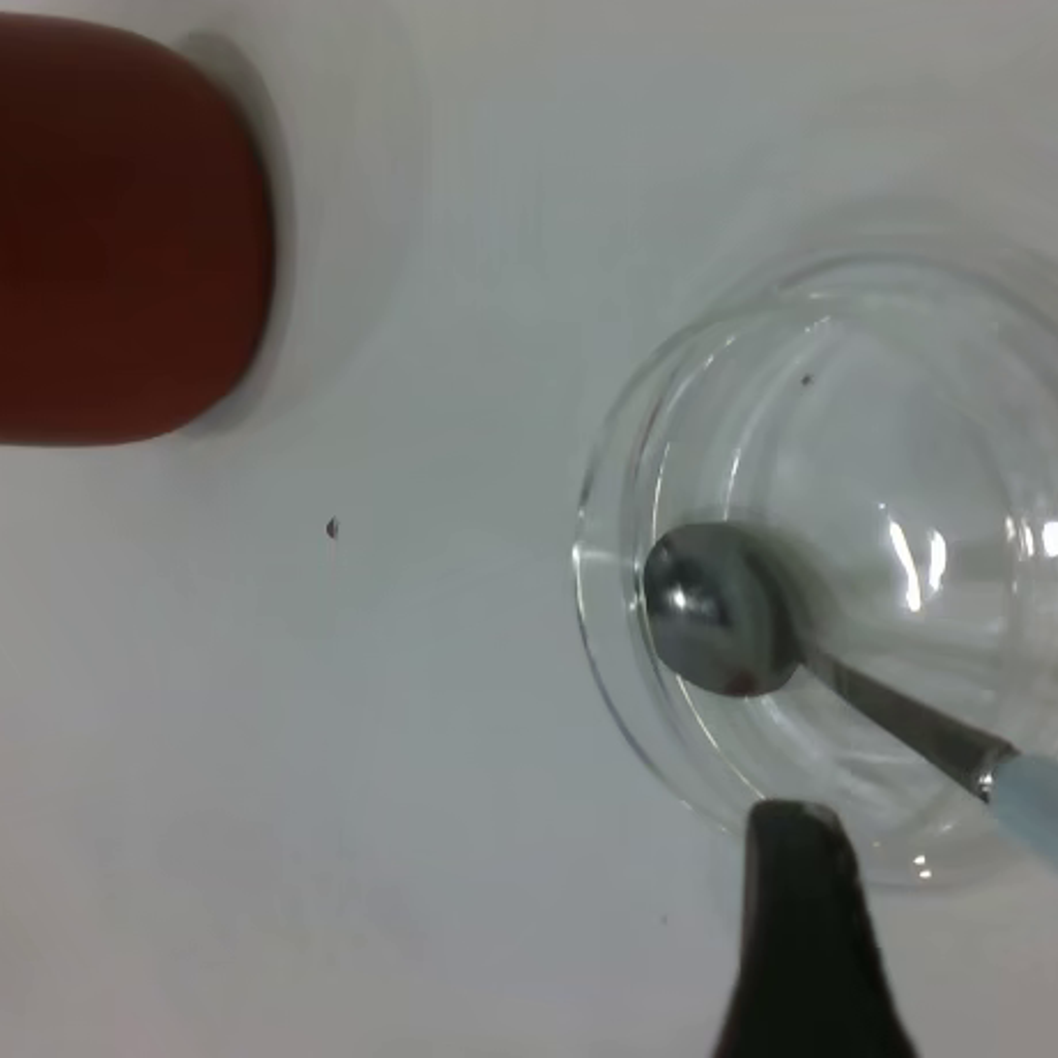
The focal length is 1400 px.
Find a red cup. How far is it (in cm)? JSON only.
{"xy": [40, 231], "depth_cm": 26.9}
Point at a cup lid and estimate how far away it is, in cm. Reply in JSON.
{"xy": [971, 415], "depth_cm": 19.0}
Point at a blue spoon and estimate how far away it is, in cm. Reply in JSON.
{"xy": [716, 610], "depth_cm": 21.5}
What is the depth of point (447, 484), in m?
0.27
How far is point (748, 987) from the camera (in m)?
0.09
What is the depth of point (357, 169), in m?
0.29
